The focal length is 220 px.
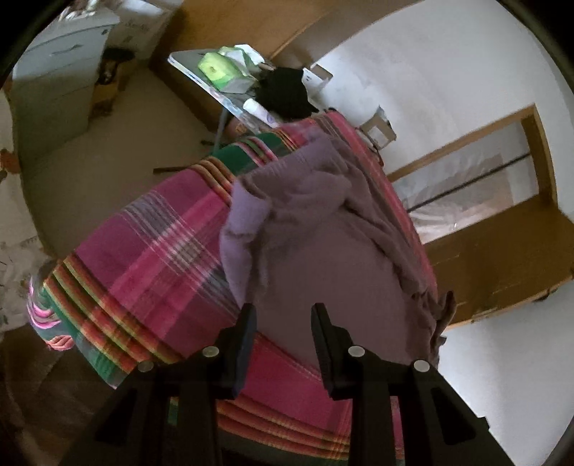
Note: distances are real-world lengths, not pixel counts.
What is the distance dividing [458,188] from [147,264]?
2.089 meters

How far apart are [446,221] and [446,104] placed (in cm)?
108.8

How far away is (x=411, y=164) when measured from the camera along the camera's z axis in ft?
4.148

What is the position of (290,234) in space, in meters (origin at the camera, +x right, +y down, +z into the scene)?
(0.004, -0.015, 0.185)

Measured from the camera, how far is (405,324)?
325 mm

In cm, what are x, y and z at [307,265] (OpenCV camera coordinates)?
(2.1, 1.3, 20.6)

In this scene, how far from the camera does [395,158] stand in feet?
4.236

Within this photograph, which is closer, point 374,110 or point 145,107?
point 145,107

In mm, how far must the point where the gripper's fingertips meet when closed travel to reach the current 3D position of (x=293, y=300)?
52

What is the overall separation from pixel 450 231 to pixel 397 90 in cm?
135.8

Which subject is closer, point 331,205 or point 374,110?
point 331,205

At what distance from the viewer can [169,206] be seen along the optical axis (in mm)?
139

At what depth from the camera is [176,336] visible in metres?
0.116

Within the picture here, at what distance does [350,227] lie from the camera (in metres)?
0.278

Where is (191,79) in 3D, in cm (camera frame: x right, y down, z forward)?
(-23.0, -42.6, 38.2)

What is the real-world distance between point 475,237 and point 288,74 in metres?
1.840

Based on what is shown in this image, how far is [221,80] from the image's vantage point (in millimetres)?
388

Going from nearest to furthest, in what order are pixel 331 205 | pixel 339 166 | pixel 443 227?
pixel 331 205 → pixel 339 166 → pixel 443 227

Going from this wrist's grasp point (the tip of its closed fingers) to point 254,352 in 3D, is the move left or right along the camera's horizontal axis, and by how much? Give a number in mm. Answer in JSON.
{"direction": "left", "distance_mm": 22}

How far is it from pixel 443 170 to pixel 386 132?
2.394 ft

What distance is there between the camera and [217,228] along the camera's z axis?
0.162m

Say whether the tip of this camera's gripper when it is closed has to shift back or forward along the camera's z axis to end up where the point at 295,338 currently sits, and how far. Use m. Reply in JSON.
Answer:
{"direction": "forward", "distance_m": 0.040}

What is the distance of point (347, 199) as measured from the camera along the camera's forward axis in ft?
0.920

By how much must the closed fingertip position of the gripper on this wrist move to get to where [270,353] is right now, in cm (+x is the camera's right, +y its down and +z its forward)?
(-1.1, 4.3, 2.5)

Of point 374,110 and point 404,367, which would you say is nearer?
point 404,367

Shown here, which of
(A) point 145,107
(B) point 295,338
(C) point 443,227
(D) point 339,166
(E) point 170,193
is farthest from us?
(C) point 443,227

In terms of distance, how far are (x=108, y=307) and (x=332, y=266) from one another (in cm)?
20.6
